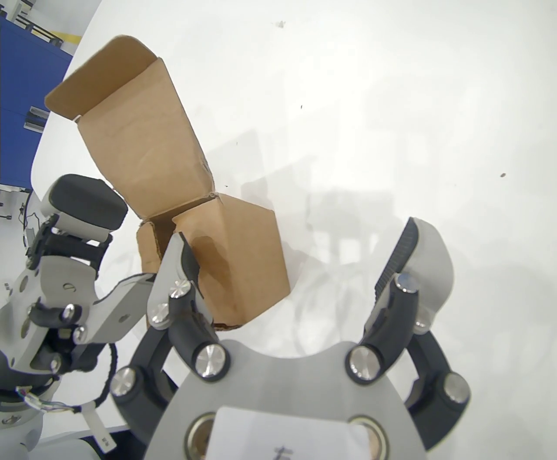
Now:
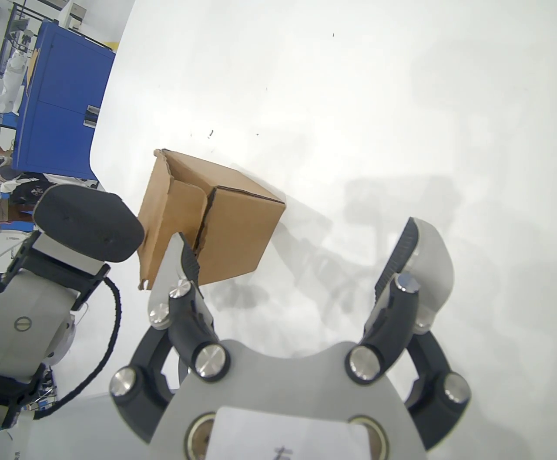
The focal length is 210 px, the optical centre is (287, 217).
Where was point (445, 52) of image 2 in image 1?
[396, 141]
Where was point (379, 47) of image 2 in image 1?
[341, 126]
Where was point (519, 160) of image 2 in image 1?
[449, 241]
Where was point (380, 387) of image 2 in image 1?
on the gripper
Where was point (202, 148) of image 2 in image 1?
hidden
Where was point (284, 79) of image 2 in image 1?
[255, 137]
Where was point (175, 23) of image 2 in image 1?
hidden
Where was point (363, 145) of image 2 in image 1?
[326, 212]
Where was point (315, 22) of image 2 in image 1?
[285, 88]
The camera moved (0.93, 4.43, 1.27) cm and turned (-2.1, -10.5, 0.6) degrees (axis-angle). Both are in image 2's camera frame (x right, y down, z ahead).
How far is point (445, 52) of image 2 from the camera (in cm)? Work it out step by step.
Same point in image 1: (396, 141)
Lens distortion: too large to triangulate
Depth ≈ 13.6 cm
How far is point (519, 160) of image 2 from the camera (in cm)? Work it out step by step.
Same point in image 1: (449, 241)
Lens distortion: too large to triangulate
Depth ≈ 11.6 cm
